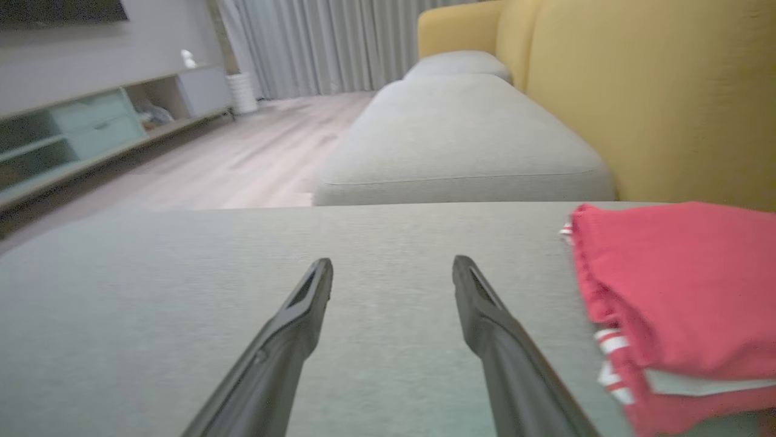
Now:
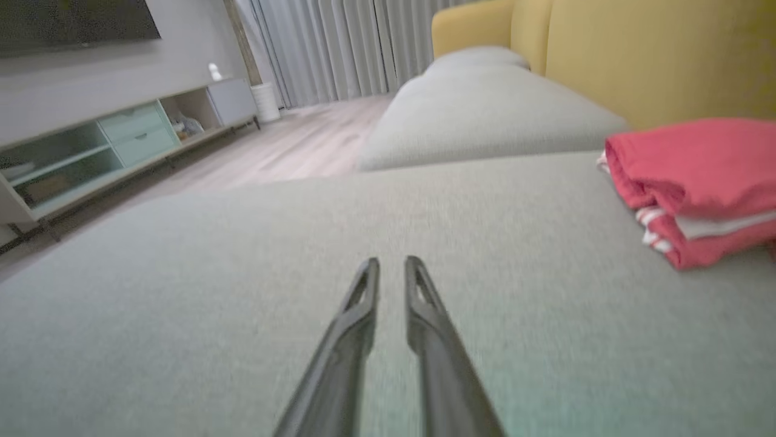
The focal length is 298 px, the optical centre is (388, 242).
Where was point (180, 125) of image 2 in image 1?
[147, 114]
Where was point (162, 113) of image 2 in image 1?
[125, 102]
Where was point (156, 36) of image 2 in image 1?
[124, 18]
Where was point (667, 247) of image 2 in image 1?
[627, 398]
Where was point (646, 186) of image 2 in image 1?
[610, 293]
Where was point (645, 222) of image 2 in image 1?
[605, 349]
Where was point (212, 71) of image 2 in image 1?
[185, 58]
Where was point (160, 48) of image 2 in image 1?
[127, 31]
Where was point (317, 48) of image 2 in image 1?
[299, 39]
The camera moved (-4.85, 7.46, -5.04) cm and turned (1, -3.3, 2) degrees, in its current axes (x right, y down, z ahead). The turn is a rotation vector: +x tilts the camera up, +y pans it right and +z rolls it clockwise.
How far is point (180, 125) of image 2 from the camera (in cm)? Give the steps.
In image 1: (147, 114)
Lens distortion: small
With the camera's turn undone = (147, 114) rotated by (-1, 3.3, -2) degrees = (172, 133)
Disparity in x = 172 - 180 = -8 px, too small to triangulate
Depth ≈ 227.0 cm
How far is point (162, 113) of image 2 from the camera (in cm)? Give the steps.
In image 1: (125, 102)
Lens distortion: too large to triangulate
Depth ≈ 195.1 cm
